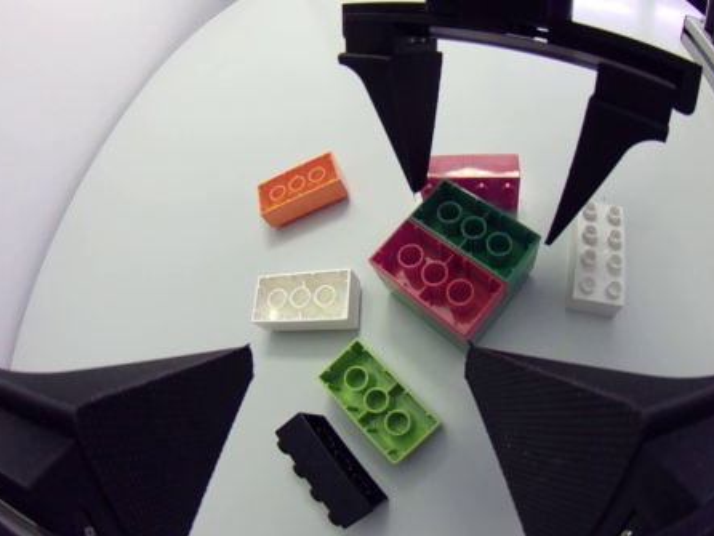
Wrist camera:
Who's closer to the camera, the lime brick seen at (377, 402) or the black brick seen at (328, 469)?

the black brick

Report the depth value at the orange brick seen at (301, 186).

25.4 centimeters

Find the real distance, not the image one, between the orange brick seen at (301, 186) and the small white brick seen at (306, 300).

8.7 centimeters

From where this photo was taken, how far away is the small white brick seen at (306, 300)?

21.4 centimeters

